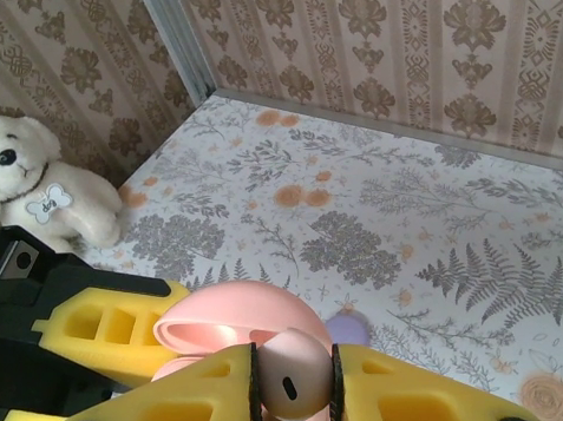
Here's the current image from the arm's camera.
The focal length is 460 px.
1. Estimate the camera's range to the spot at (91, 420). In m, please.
0.065 metres
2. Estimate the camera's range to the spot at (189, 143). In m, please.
0.763 metres
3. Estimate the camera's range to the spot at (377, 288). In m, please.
0.505 metres
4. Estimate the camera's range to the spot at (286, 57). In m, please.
0.722 metres
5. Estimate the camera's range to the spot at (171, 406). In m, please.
0.071 metres
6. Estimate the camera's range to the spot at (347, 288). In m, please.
0.515 metres
